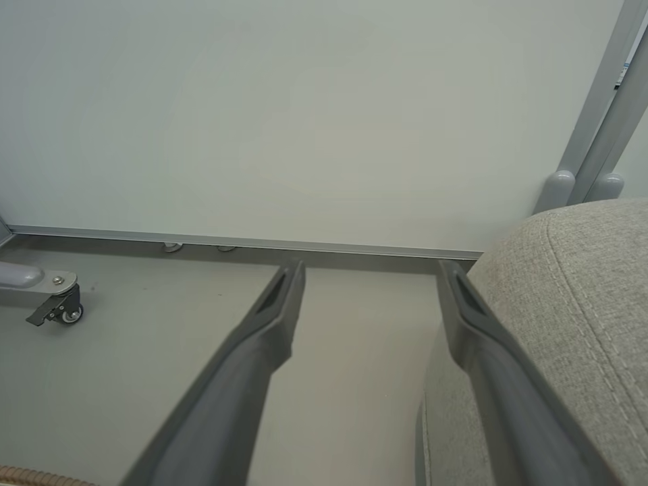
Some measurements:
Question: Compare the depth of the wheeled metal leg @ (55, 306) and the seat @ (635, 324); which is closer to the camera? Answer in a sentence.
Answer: Comparing the wheeled metal leg @ (55, 306) with the seat @ (635, 324), the nearer to the camera is the seat.

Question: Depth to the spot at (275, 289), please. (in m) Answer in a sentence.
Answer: The spot at (275, 289) lies at roughly 0.099 metres from the camera.

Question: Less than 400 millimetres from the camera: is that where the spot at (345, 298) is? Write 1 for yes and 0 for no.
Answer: 0

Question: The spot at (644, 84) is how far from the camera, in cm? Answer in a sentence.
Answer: The spot at (644, 84) appears at a camera distance of 34.2 centimetres.

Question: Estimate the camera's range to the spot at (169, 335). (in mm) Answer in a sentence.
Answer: The camera is separated from the spot at (169, 335) by 536 millimetres.

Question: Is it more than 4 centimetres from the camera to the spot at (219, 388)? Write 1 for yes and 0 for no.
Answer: 1

